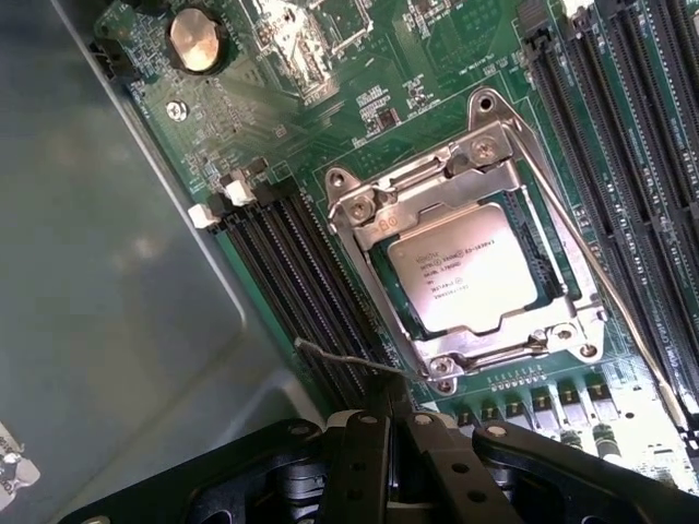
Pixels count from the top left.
From where this photo was taken, how far away is the silver cpu cover at 377,214? Tell me briefly.
5.9 in, roughly.
Compare the depth of the surface at 232,277 and the coin battery at 197,40. Which is farther? Answer in a sentence.
That's the surface at 232,277.
Looking at this photo, is the surface at 101,266 or the surface at 232,284 farther from where the picture was taken? Answer in a sentence.
The more distant is the surface at 232,284.
So how far away from us is the surface at 273,321 in this picture? Tell me briefly.
About 7.5 in.
The surface at 438,96 and the surface at 575,442: how much farther off is the second one? Tell me briefly.
Roughly 1.2 in.
What depth does the camera see the surface at 424,185 at? Tell me briefly.
Roughly 5.6 in from the viewpoint.
